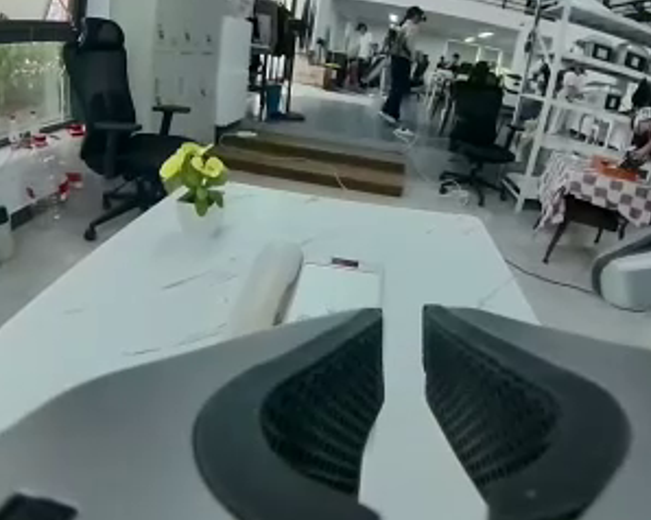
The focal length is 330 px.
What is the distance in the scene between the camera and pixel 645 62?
1.687 m

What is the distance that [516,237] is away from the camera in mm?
2219

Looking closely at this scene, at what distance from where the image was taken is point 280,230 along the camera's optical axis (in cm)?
64.3

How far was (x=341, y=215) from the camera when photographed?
0.715m

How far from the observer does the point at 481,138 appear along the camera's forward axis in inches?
106.57

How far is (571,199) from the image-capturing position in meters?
1.680

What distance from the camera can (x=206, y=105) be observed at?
2679 millimetres

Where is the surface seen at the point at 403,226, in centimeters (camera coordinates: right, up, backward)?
(16.2, 6.8, -68.9)

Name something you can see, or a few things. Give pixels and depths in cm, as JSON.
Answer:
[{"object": "handset", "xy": [261, 282], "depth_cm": 39.3}]

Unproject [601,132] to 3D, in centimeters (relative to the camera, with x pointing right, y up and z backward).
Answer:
(503.2, 206.4, -436.1)

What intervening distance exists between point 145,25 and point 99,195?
115.6cm

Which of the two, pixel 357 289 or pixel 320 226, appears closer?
pixel 357 289

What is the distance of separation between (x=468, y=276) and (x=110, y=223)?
209.2cm

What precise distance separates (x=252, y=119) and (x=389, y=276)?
3549 millimetres

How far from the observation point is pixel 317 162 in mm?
2848

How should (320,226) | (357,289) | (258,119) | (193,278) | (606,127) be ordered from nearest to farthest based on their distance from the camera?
1. (357,289)
2. (193,278)
3. (320,226)
4. (258,119)
5. (606,127)

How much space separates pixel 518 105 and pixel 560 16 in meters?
0.963

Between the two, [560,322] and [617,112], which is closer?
[560,322]
